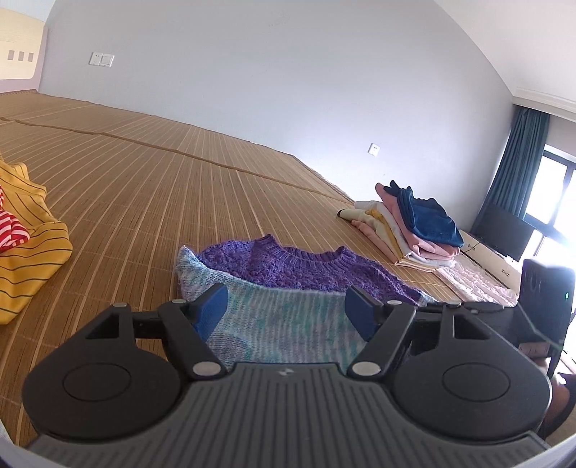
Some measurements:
Which is the closer of the two, point column 358, row 105 or point column 103, row 99?
Answer: point column 103, row 99
What's the z-distance of point column 506, row 192 from the camera? [centimeters] A rough figure will do. Leave out the unit.
Answer: 239
What is the distance between the camera and point column 370, row 109? [centimeters] A rough figure will do. Leave out the unit.
Answer: 184
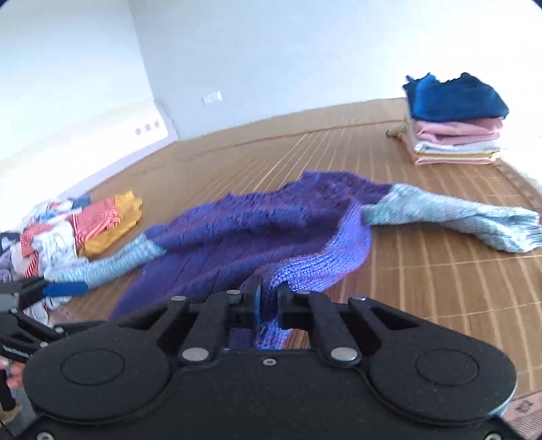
Which is the closer of the two, point column 245, row 136 or point column 218, row 172?
Answer: point column 218, row 172
What's the z-distance of point column 147, row 47 from the camera? [centimeters] A rough figure will do. Leave out the unit.
Answer: 172
What is the distance between the camera and point column 80, row 125? [centimeters] A rough figure will do. Leave out the unit.
Answer: 132
